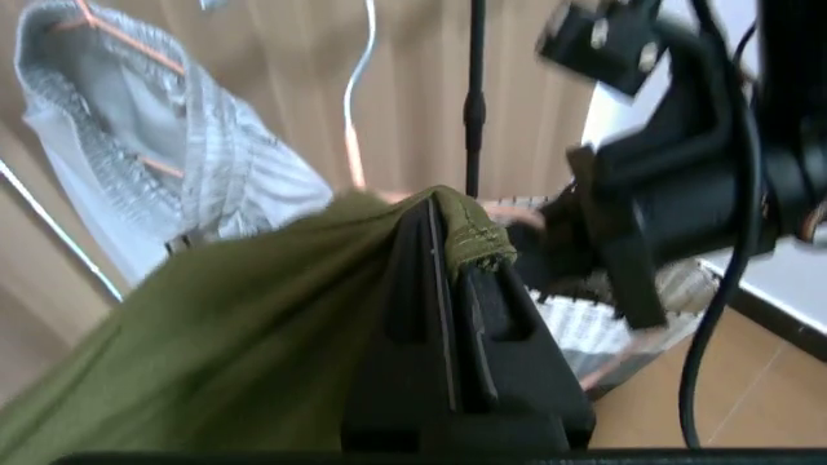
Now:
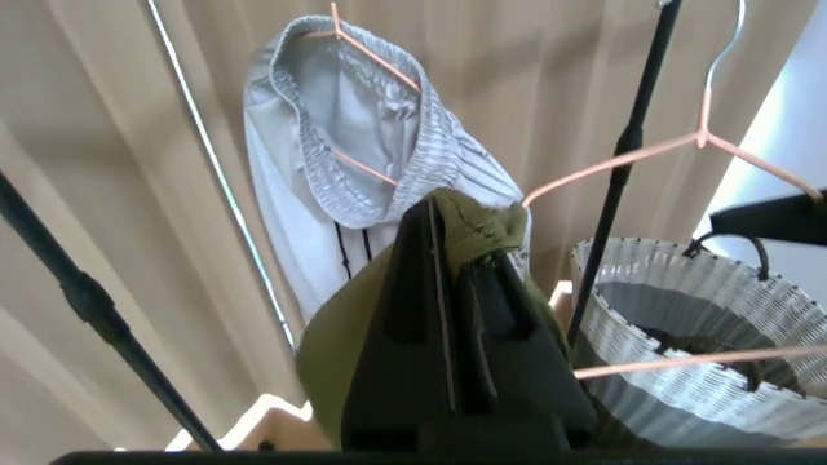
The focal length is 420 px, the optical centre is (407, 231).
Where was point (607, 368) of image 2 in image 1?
hidden
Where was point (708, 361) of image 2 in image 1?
[582, 301]
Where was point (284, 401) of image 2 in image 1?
hidden
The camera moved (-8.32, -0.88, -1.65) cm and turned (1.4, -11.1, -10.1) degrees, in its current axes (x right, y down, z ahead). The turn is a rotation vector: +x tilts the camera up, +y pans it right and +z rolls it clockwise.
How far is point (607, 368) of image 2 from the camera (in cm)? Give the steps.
Match in image 1: hidden, so can't triangulate
Depth ≈ 87.3 cm
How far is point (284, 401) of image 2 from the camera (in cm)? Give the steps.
Match in image 1: hidden, so can't triangulate
Depth ≈ 125.0 cm
